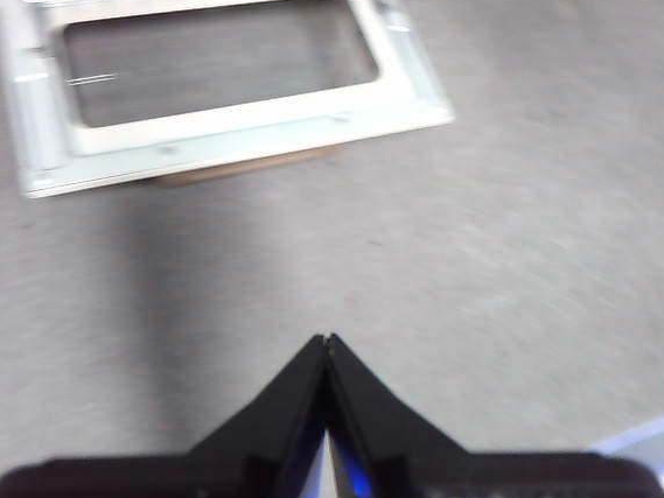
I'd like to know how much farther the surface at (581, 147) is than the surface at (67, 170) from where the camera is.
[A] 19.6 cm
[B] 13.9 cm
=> B
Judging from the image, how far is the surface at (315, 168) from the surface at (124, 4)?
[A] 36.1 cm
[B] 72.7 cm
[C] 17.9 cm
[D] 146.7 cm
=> C
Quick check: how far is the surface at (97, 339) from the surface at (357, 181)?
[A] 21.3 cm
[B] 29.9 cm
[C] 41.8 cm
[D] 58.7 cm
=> A
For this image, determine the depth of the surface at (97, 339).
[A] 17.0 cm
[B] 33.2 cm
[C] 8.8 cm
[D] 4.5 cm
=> B
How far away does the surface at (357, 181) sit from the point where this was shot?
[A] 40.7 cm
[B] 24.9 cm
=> A
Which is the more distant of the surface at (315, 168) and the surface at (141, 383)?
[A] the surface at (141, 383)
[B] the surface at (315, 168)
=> B
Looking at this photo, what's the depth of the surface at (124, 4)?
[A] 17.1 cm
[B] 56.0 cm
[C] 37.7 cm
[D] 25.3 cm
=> C
